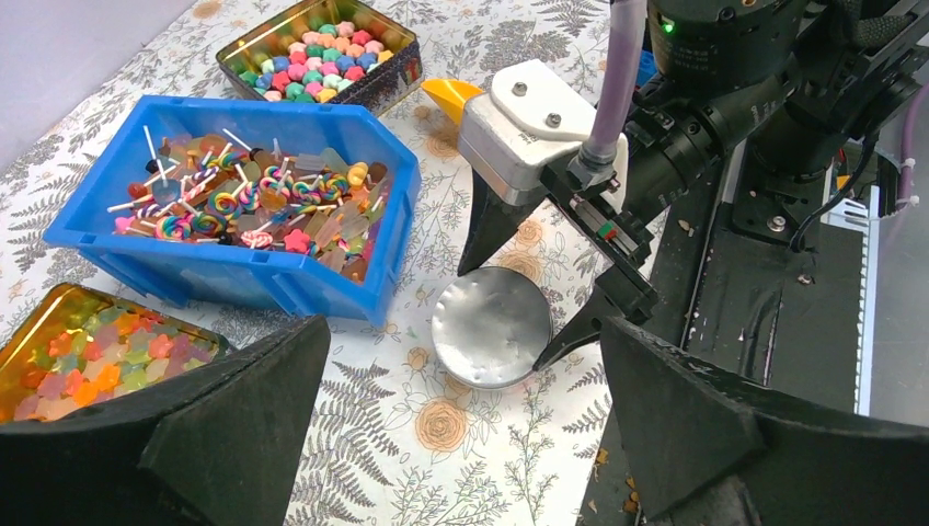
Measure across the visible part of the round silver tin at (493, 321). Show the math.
Physical size ≈ 8.5 cm
Edges: (459, 379), (521, 274)
Size in pixels = √((521 − 459)² + (379 − 274)²) = 122 px
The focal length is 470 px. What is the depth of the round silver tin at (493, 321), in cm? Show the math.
Distance = focal length × physical size ÷ size in pixels = 470 × 8.5 ÷ 122 = 32.7 cm
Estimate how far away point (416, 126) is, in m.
0.519
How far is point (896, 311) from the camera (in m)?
0.372
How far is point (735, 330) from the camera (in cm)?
37.7
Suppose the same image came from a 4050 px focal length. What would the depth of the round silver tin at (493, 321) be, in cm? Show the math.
Distance = focal length × physical size ÷ size in pixels = 4050 × 8.5 ÷ 122 = 282.2 cm
